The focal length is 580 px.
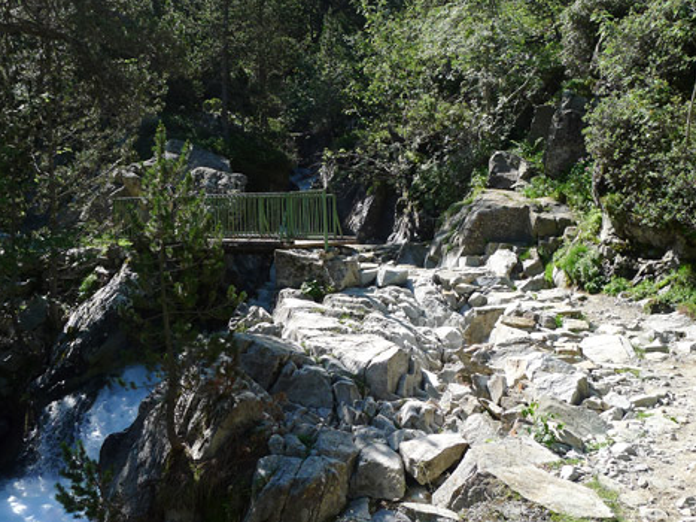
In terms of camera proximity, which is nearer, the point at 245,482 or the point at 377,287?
the point at 245,482

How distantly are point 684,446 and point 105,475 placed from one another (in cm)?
611

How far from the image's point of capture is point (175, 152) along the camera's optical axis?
2520 centimetres

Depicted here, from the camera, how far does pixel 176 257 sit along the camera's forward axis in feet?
21.5

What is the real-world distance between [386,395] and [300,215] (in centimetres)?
819

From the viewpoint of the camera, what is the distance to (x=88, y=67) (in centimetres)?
1366

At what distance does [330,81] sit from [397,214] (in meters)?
10.9

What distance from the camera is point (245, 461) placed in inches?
240

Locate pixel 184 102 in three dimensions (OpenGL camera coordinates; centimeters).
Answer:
(-916, 889, -3360)

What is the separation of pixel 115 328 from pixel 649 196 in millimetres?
11208

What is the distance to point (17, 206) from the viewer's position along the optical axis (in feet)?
43.1

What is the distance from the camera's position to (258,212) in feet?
50.8

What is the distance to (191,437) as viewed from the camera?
6.51 m

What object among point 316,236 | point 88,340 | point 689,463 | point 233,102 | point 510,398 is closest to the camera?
point 689,463

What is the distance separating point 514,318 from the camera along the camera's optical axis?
1058 centimetres

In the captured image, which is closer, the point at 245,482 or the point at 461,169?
the point at 245,482

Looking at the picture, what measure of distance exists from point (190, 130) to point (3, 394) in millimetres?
19165

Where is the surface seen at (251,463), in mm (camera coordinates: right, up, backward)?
(-1004, -2107, -6072)

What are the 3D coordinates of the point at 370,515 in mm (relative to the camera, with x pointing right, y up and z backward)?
(219, -2466, -5568)

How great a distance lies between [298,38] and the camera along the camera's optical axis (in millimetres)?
37078

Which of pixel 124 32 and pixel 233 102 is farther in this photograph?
pixel 233 102

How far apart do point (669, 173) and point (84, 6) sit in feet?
40.6

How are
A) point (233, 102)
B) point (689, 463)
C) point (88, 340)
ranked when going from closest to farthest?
1. point (689, 463)
2. point (88, 340)
3. point (233, 102)
